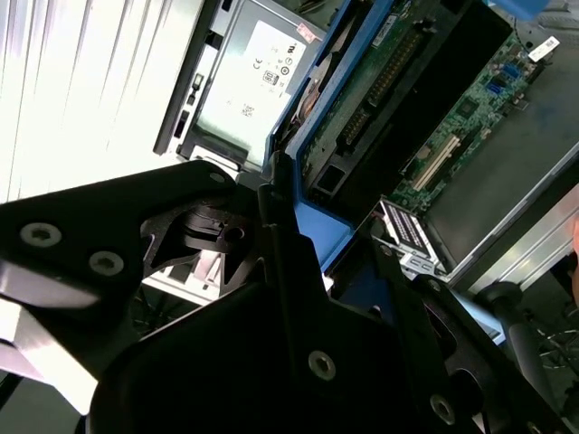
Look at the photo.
Camera distance of the surface at column 521, row 82? Round it. Answer in a sentence.

The range from the camera to the surface at column 521, row 82 is 43cm.

Are the camera and the surface at column 310, row 27 separated by more than 70cm? Answer yes or no.

No

Using depth, how far is the surface at column 521, row 82 from the surface at column 562, row 397? Round it. Answer in a sentence.

The distance of the surface at column 521, row 82 from the surface at column 562, row 397 is about 192cm.

closer one? the surface at column 44, row 106 / the surface at column 552, row 22
Answer in a sentence.

Weighing the surface at column 44, row 106 against the surface at column 552, row 22 for camera distance, the nearer is the surface at column 552, row 22.

Between the surface at column 562, row 397 and the surface at column 174, row 60, which is nearer the lens? Answer in a sentence.

Looking at the surface at column 174, row 60 and the surface at column 562, row 397, what sits nearer the lens is the surface at column 174, row 60.

